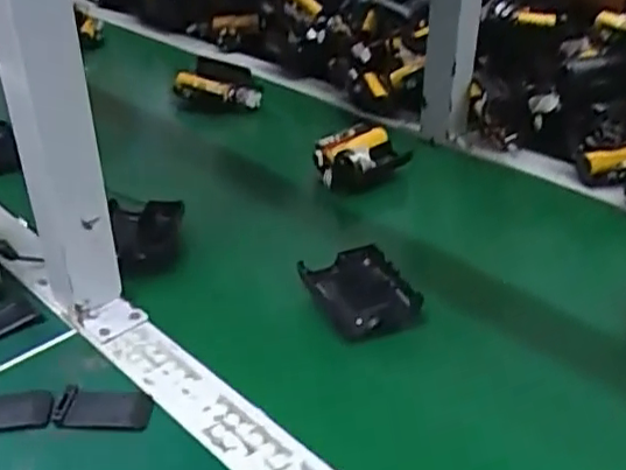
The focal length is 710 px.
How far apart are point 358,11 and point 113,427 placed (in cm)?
66.4

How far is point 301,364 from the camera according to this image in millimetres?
568

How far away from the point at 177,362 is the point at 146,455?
2.95 inches

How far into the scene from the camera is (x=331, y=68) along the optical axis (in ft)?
2.99

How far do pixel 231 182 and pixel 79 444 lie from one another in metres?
0.48

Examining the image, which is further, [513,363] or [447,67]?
[447,67]

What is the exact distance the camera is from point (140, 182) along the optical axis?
90.2 cm

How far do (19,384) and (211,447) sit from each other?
13.8 centimetres

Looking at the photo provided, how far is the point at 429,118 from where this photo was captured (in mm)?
779

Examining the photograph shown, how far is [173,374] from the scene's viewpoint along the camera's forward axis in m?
0.46

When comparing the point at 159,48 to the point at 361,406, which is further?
the point at 159,48

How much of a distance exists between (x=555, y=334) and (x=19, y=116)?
402 mm

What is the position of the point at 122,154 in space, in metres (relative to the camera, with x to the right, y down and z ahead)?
(-0.236, -0.100, 0.875)

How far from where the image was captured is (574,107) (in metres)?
0.71

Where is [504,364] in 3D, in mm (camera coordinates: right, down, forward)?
(145, 98, 537)

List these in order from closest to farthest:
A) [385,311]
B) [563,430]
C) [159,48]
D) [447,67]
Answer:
1. [385,311]
2. [563,430]
3. [447,67]
4. [159,48]

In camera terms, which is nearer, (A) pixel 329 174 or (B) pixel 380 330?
(B) pixel 380 330

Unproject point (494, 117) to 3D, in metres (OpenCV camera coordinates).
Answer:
(0.194, -0.126, 0.755)

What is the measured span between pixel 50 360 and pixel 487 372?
12.51 inches

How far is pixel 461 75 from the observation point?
748 mm

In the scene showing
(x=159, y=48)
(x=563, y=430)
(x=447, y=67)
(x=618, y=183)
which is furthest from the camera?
(x=159, y=48)

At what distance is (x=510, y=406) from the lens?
0.55 metres

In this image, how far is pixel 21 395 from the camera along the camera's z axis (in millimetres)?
441
